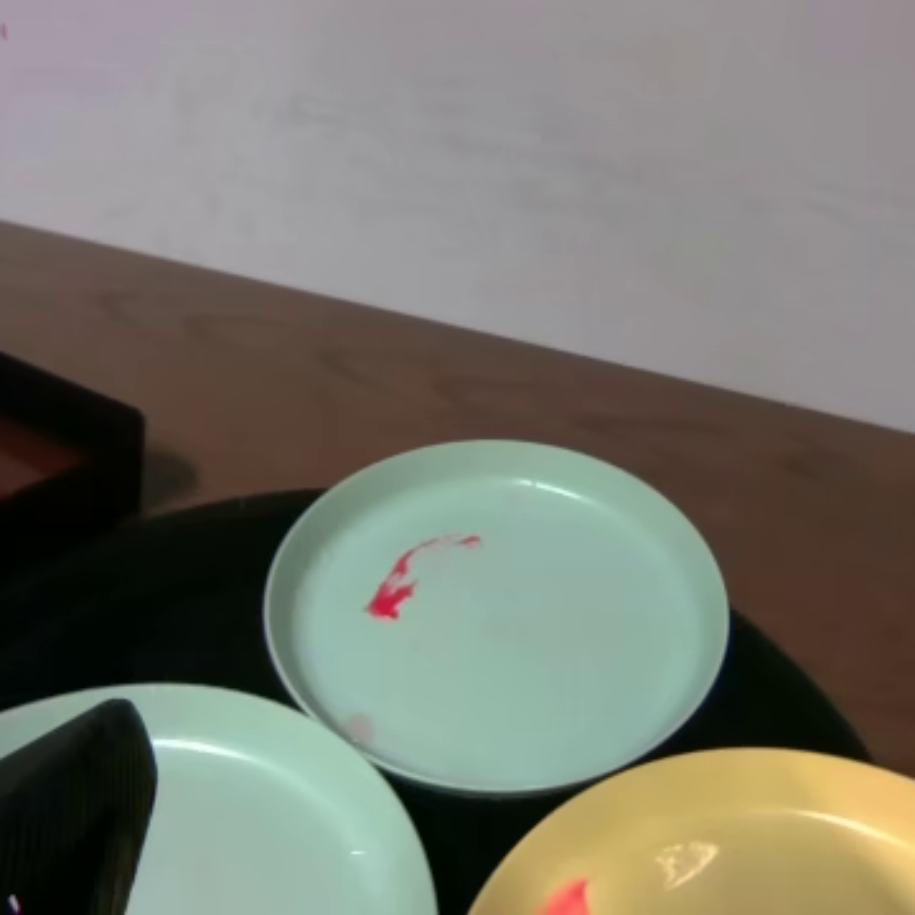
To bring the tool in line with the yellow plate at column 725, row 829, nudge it right.
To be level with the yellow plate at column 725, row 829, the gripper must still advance 12.3 cm.
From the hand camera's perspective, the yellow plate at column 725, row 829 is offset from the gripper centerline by 15.3 cm down.
